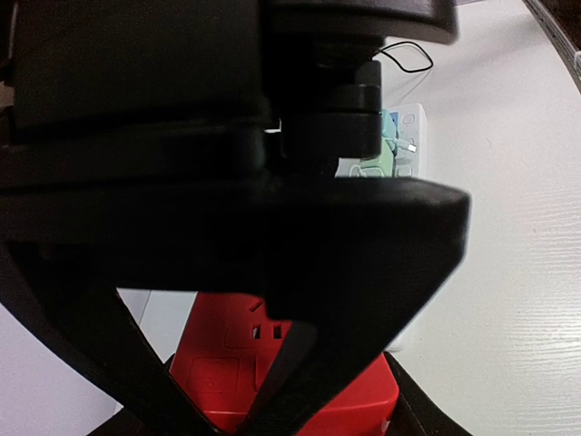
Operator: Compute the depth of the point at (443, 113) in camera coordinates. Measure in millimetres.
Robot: The camera sees the point at (443, 113) at a depth of 367 millimetres.
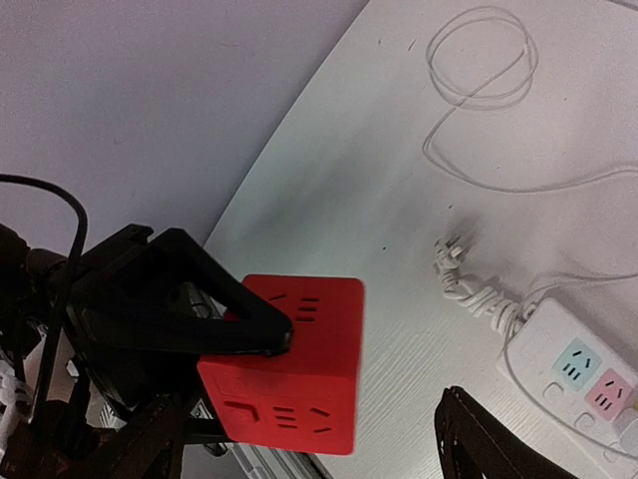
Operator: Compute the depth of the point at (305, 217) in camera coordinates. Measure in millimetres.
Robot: The camera sees the point at (305, 217) at a depth of 481 millimetres.
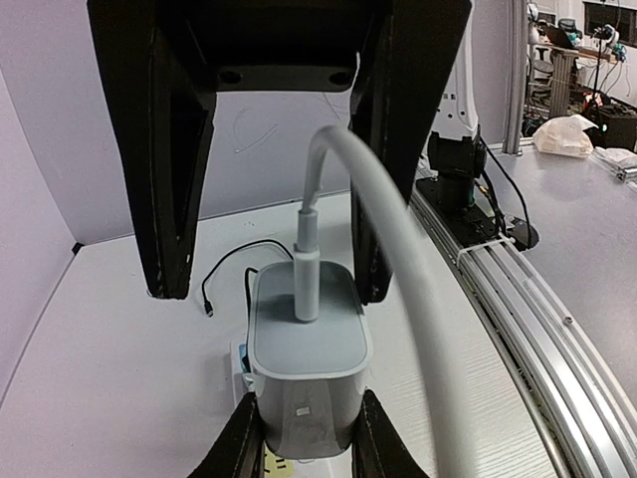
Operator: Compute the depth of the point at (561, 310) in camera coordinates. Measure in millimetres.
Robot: The camera sees the point at (561, 310) at a depth of 332 millimetres.
